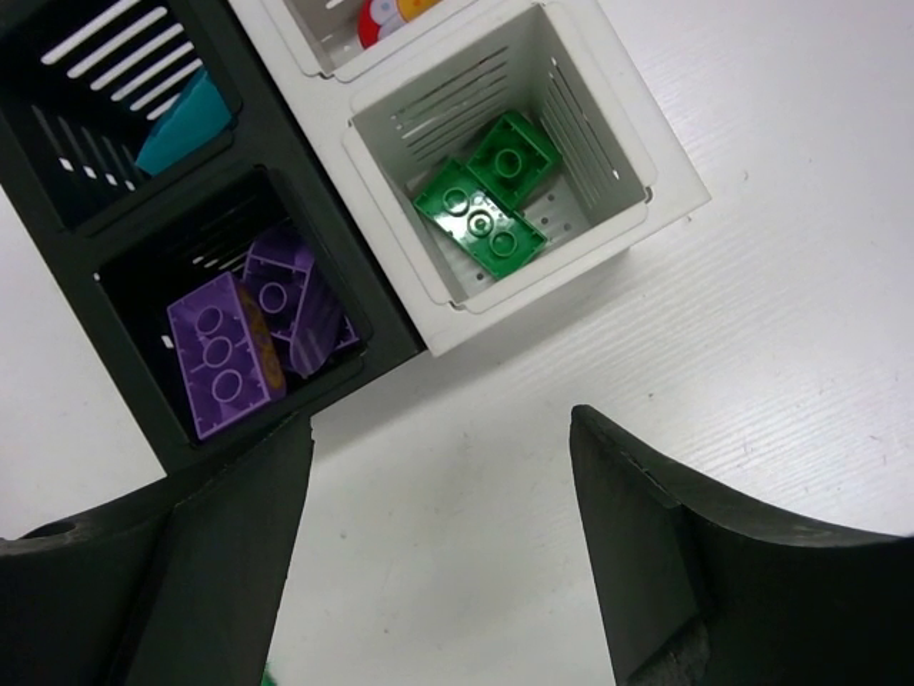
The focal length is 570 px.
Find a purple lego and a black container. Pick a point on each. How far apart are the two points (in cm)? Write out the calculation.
Purple lego: pixel (230, 363), depth ≈ 21.9 cm
Black container: pixel (129, 242), depth ≈ 20.2 cm
Offset in the image plane ≈ 5.4 cm
Depth offset = 21.9 - 20.2 = 1.7 cm
Distance = √(offset in the image plane² + depth offset²) = √(5.4² + 1.7²) = 5.7 cm
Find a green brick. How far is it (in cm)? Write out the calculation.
Position in the image: (454, 200)
Edge pixels: (460, 245), (496, 204)
Size in the image = √((496 - 460)² + (245 - 204)²) = 55 px
Real size ≈ 2.7 cm
Depth = focal length × real size / size in the image = 570 × 2.7 / 55 = 28.0 cm
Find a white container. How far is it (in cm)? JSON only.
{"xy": [550, 60], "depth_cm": 20.5}
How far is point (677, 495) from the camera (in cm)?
8.6
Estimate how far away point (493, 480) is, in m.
0.328
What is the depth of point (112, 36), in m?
0.227
